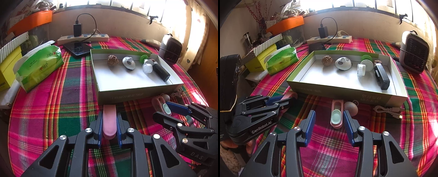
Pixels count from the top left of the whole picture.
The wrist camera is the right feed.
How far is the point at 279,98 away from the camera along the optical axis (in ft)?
0.50

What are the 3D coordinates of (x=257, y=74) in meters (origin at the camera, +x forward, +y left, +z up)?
(0.337, 0.400, 0.098)

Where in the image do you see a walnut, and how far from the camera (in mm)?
[327, 61], 218 mm

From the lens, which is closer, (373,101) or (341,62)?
(373,101)

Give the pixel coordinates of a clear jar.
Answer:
[361, 70]

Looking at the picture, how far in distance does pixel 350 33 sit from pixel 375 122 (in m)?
0.55

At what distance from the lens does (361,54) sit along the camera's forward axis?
209mm

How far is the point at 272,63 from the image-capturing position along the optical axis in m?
0.26

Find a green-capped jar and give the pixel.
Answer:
[366,58]

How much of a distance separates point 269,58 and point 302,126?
0.29 metres

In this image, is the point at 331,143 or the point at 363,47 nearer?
the point at 331,143

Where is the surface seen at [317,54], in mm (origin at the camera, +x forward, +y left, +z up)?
(255, 36, 119)

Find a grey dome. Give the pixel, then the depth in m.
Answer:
[343, 64], 0.204 m

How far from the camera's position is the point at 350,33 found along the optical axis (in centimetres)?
44.1

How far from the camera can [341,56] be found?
0.769ft

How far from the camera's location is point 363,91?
0.12 metres

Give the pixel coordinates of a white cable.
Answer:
(389, 110)

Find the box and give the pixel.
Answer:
(342, 92)

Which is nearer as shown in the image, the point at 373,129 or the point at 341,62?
the point at 373,129

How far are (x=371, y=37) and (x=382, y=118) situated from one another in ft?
1.72

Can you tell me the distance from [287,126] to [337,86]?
11.8 centimetres

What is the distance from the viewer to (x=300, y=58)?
305 mm

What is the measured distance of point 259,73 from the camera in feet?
1.08
